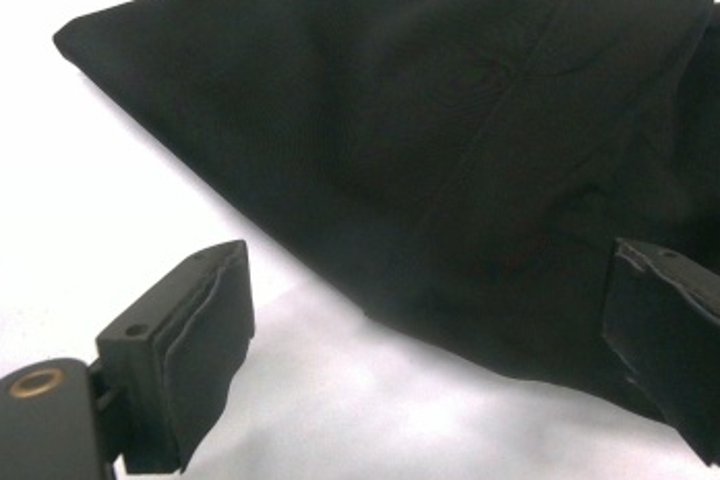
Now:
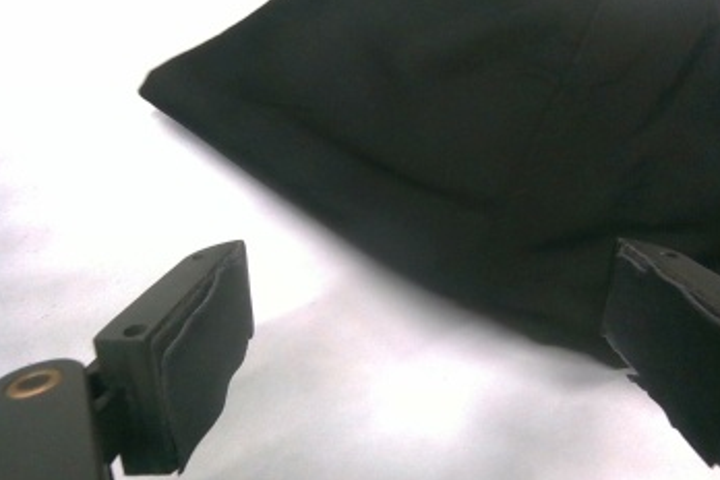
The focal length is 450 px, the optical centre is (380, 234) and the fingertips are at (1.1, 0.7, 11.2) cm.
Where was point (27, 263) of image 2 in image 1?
out of view
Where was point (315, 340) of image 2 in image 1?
[282, 339]
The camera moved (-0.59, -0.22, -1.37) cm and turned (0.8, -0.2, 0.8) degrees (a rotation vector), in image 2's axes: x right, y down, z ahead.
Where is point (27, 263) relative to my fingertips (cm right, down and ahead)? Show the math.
Match in image 1: out of view, so can't triangulate
Estimated depth ≈ 12.2 cm
Right of the camera = (x - centre x) * depth / focal length = (27 - 380) * 12.2 / 450 = -9.6 cm
Down from the camera = (y - centre y) * depth / focal length = (263 - 234) * 12.2 / 450 = 0.8 cm
Offset = (right, down, depth) - fingertips = (-9.6, 0.8, 12.2) - (1.1, 0.7, 11.2) = (-10.7, 0.1, 1.0) cm
Between the fingers? no
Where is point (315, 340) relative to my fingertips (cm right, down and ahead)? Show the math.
Match in image 1: (282, 339)
Lens distortion: small
Without the rotation = (282, 339) rotated by (-0.8, 0.2, -0.8) degrees = (285, 347)
Disparity in x = 285 - 315 = -30 px
Pixels from centre = 285 - 380 = -95 px
Depth = (focal length * move right - pixels from centre * move ahead) / disparity = (450 * (-0.59) - (-95) * (-1.37)) / (-30) = (-265.5 - 130.15) / (-30) = -395.65 / (-30) = 13.2 cm
Right of the camera = (x - centre x) * depth / focal length = (315 - 380) * 13.2 / 450 = -1.9 cm
Down from the camera = (y - centre y) * depth / focal length = (340 - 234) * 13.2 / 450 = 3.1 cm
Offset = (right, down, depth) - fingertips = (-1.9, 3.1, 13.2) - (1.1, 0.7, 11.2) = (-3.0, 2.4, 2.0) cm
Between the fingers? no
